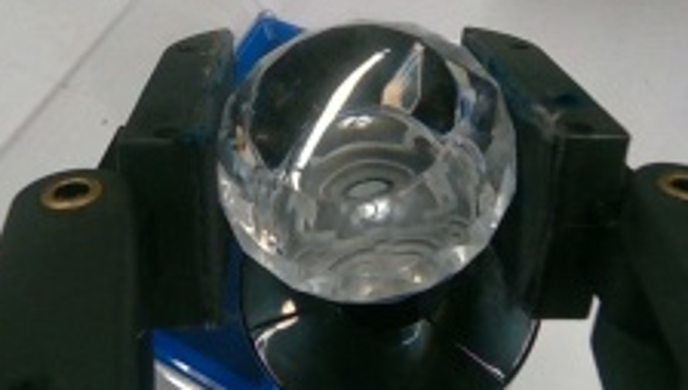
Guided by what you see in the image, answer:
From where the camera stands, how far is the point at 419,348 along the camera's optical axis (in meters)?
0.101

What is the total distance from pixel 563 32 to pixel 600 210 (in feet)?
0.655

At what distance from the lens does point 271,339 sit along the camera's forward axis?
0.338ft

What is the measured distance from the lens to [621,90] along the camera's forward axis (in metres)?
0.250

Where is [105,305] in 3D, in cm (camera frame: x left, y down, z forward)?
(2.2, 1.0, 6.1)

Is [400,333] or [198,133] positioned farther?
[400,333]

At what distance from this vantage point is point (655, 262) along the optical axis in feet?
0.240

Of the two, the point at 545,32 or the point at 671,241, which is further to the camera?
the point at 545,32

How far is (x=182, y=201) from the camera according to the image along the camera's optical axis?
0.266ft

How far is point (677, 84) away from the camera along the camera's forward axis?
249 millimetres

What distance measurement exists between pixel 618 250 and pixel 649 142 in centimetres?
17.4

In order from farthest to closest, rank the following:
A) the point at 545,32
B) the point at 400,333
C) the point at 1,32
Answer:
the point at 545,32
the point at 1,32
the point at 400,333

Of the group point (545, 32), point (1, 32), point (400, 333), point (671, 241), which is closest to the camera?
point (671, 241)

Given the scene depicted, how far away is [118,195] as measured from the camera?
0.076 metres

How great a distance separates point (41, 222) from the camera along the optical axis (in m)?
0.071

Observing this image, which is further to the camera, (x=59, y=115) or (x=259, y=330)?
(x=59, y=115)

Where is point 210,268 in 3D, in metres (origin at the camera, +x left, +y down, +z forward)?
(0.017, 0.009, 0.086)

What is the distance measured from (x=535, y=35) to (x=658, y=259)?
211 mm

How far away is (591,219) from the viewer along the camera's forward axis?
8.6 cm

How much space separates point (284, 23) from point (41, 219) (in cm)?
20.3

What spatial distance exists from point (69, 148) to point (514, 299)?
21.5 centimetres

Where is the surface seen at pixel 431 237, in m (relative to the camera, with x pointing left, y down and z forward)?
(-0.011, 0.005, 0.085)

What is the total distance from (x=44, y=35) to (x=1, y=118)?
3.0cm
